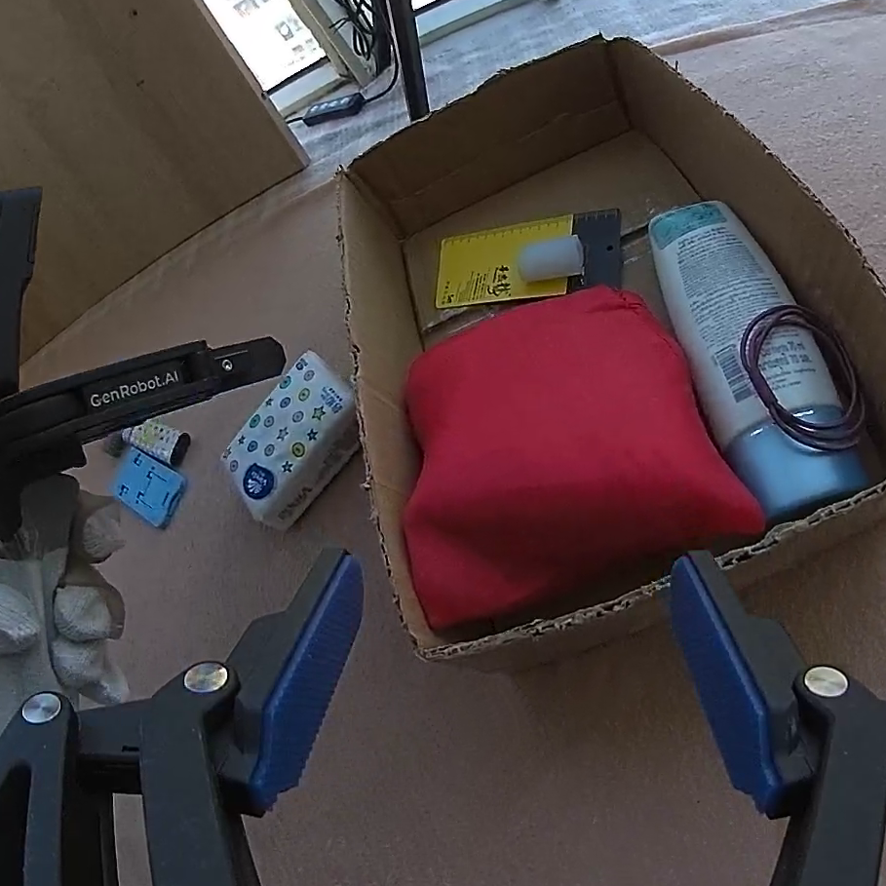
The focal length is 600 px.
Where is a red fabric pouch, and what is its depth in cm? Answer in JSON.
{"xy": [572, 460], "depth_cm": 17.3}
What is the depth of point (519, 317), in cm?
23.2
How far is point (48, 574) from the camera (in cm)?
17.1
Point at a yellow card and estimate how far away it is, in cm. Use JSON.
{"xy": [475, 262], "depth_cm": 30.4}
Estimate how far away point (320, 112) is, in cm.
49.6
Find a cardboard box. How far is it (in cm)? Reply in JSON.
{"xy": [595, 126], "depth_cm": 31.3}
